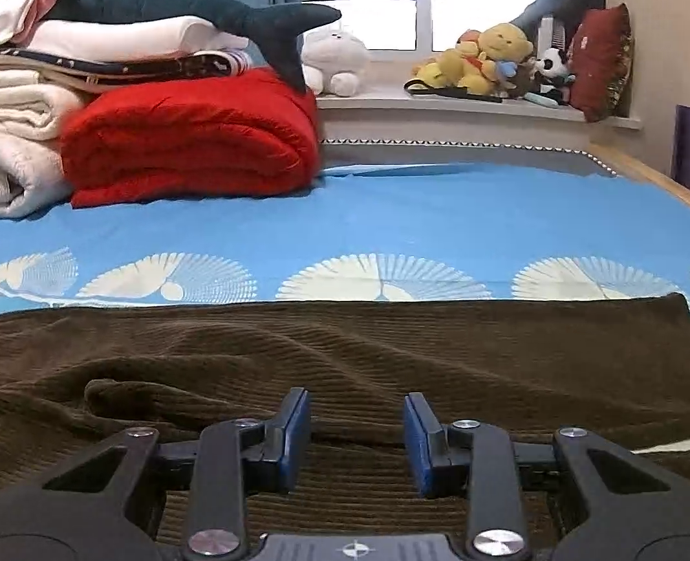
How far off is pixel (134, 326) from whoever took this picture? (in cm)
About 53.6 cm.
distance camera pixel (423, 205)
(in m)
About 0.919 m.
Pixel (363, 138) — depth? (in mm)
About 1435 mm.
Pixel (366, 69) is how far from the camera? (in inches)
About 57.8 in.
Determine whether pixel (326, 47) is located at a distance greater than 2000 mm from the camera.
No.
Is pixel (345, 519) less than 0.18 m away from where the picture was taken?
No.
